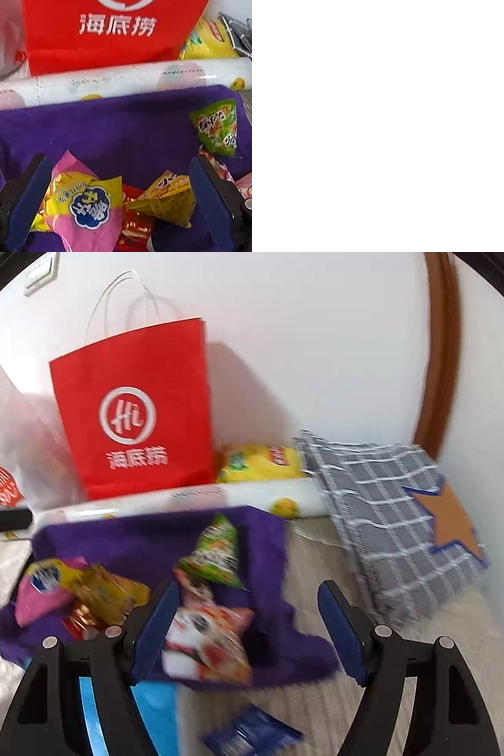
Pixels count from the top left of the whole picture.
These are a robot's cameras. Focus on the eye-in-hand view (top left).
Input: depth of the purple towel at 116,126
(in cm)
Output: Estimated at 28.4 cm.
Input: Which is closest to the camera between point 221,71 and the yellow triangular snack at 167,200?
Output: The yellow triangular snack at 167,200.
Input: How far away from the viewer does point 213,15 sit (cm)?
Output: About 42.9 cm.
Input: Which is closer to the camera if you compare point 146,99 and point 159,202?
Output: Looks like point 159,202.
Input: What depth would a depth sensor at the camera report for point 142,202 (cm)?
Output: That's 19.0 cm.
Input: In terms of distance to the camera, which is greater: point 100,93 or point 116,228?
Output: Point 100,93.
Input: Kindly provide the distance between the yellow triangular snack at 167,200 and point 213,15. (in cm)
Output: roughly 41.1 cm
